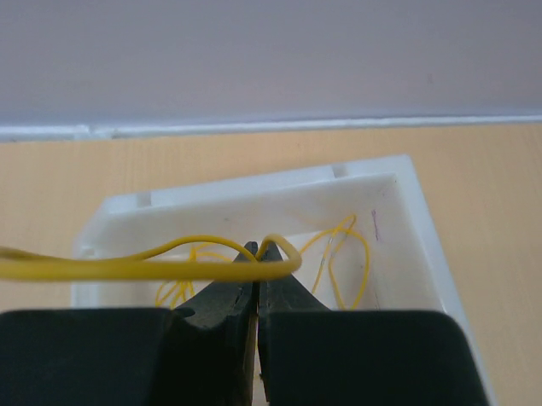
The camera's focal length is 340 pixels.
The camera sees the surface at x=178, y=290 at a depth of 8.1 in.
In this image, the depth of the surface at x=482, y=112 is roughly 10.5 in.
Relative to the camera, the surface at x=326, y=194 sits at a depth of 6.5 in.
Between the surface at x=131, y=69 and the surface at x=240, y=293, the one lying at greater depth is the surface at x=131, y=69.
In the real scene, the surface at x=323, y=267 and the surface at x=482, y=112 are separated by 7.3 in, point to point.
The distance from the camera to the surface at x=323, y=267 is 8.5 in.
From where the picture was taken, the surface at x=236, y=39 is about 7.5 in away.
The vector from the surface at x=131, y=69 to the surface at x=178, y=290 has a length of 5.4 in.
